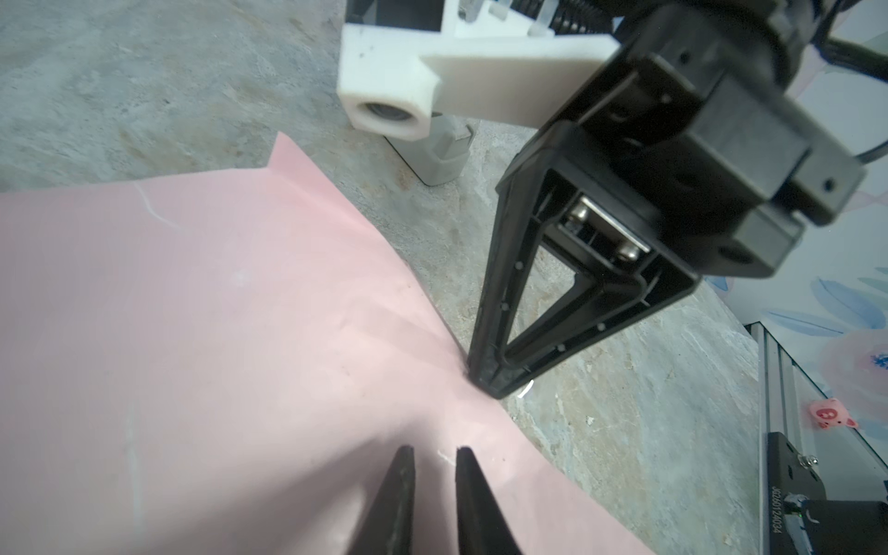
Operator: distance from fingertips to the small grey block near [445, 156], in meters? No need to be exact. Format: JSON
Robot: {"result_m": 0.22}
